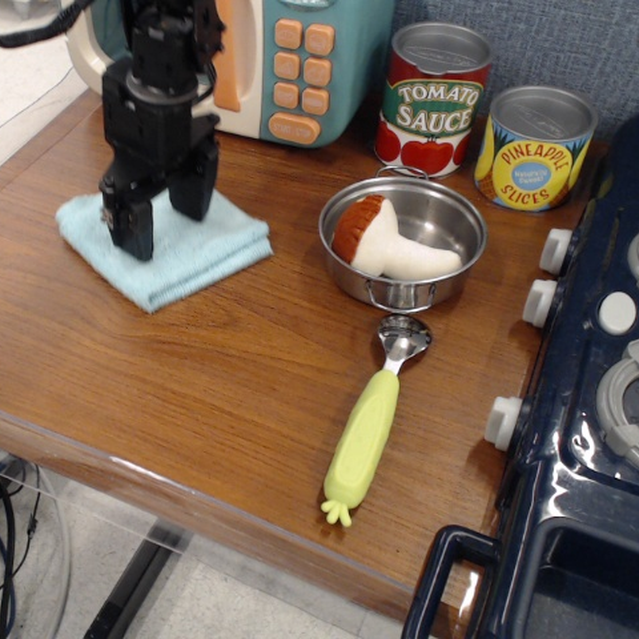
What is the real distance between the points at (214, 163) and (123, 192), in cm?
7.4
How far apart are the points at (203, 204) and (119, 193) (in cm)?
7.7
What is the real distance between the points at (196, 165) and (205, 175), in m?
0.008
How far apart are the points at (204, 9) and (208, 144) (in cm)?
11.2
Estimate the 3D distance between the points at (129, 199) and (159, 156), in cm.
3.0
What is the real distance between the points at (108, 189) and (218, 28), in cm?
10.7
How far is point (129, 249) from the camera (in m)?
0.508
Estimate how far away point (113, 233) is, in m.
0.500
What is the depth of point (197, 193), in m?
0.527
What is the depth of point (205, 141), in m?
0.510
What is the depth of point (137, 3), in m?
0.432
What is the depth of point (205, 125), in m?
0.503
